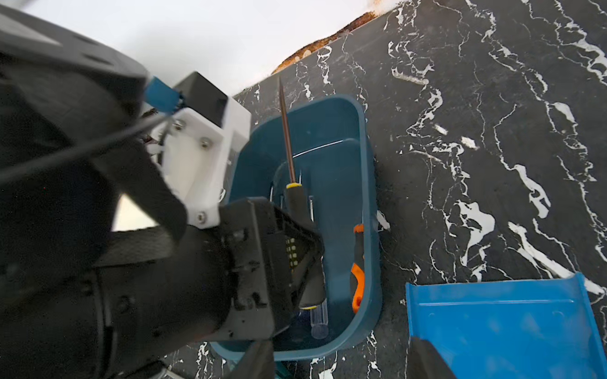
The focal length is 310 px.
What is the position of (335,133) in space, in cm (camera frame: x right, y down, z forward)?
(4.2, -6.6, 38.4)

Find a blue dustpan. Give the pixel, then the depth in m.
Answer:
(513, 353), 0.206 m

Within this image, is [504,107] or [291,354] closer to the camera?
[291,354]

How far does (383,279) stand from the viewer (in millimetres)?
286

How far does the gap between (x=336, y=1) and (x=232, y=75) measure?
0.24m

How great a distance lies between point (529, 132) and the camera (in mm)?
269

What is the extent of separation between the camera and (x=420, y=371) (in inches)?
3.02

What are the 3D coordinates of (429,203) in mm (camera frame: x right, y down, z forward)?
(127, 13, 294)

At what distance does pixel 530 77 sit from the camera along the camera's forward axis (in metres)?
0.29

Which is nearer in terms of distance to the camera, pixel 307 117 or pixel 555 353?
pixel 555 353

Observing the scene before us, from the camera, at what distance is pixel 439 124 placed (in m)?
0.33

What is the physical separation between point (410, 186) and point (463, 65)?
0.16m

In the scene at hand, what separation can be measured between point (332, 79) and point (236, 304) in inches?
14.80

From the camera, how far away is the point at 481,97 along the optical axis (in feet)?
1.03

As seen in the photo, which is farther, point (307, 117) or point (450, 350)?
point (307, 117)

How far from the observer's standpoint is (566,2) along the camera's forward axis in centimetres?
30.9

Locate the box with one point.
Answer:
(362, 169)

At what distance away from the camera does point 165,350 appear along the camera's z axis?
0.14 metres

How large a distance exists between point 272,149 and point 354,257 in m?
0.18
